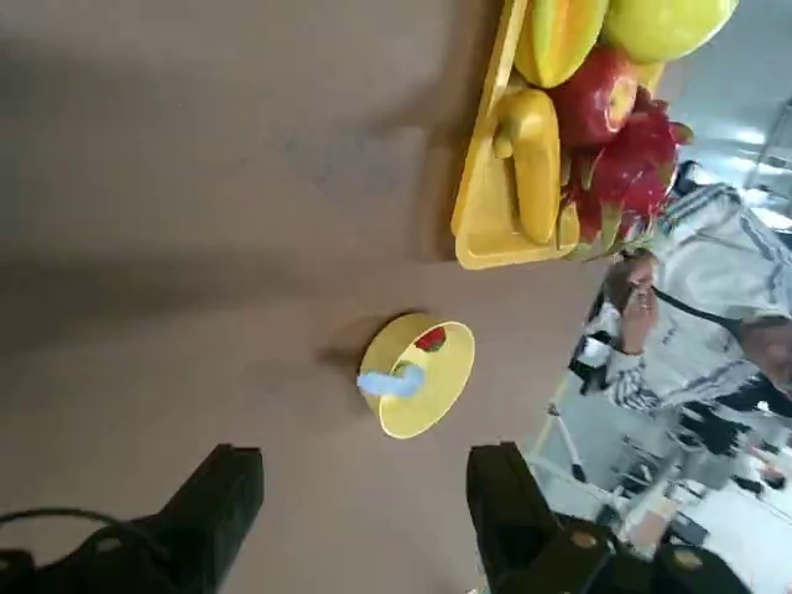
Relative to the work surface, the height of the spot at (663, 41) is 80 mm.
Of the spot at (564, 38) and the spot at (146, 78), the spot at (564, 38) is higher.
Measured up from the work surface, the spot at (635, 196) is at 95 mm.
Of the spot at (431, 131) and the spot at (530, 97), the spot at (530, 97) is higher.
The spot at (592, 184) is 60 mm above the work surface.
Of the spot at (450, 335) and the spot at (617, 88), the spot at (450, 335) is lower.
